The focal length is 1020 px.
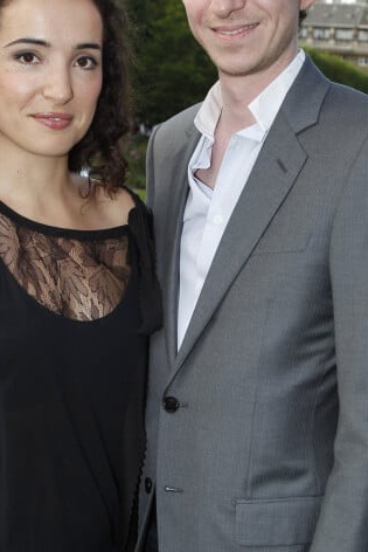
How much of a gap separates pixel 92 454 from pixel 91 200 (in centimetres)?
63

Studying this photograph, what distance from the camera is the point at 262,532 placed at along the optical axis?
1.98 m

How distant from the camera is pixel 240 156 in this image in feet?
7.18

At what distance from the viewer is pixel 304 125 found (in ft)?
6.72

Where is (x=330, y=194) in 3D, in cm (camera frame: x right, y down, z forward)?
(28, -15, 193)

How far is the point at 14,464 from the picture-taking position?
6.42 ft

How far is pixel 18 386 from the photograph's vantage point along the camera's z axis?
194 cm

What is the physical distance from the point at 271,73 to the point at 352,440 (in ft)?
2.67

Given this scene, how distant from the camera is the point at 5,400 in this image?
1935 mm

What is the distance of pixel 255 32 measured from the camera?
2.14 meters

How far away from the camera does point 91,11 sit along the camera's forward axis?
2156 millimetres

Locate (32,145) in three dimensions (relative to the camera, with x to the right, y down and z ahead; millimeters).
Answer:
(-315, -270, 2111)

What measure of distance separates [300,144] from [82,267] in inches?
20.4

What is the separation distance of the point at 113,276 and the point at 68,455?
41cm

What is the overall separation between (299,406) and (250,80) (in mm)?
721

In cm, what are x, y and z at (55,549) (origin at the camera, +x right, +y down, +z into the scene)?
(-25, 54, 200)

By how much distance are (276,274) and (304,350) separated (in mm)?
154

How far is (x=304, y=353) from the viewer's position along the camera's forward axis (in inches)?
76.4
